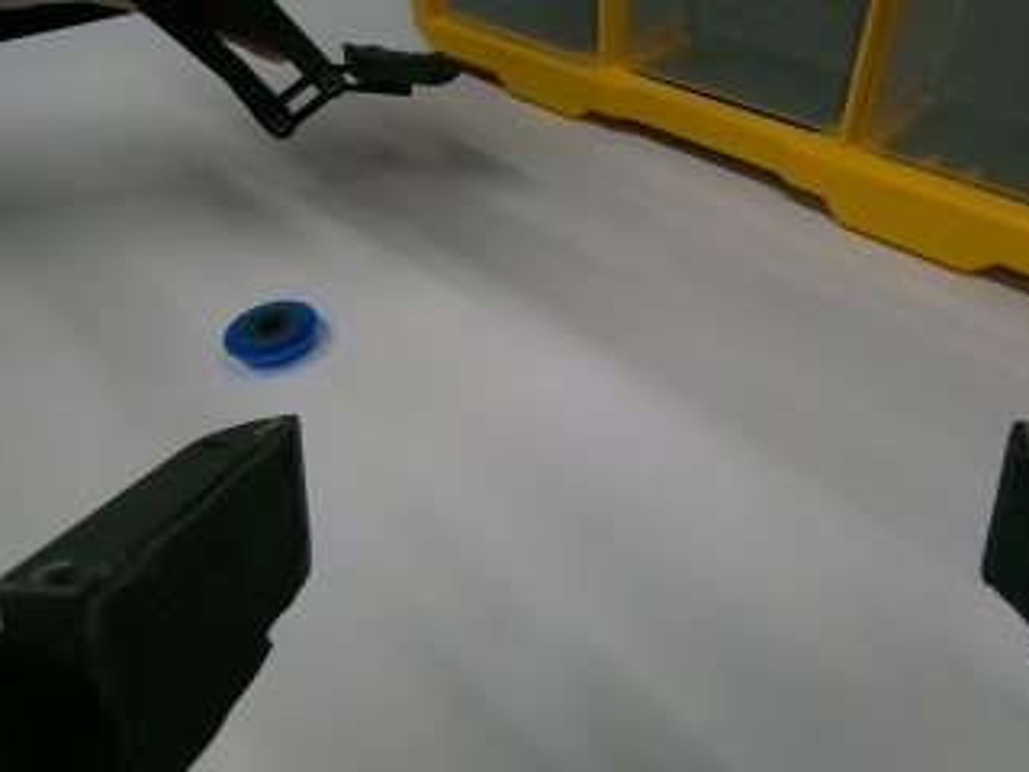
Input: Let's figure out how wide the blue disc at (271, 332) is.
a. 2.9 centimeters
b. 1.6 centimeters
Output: a.
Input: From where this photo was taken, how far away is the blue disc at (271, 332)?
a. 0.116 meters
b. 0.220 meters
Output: b.
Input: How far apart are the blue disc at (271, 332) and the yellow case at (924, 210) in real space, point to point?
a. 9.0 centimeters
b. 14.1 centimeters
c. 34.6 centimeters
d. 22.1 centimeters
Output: d.
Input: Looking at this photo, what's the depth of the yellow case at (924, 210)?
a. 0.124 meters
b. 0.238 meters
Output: b.
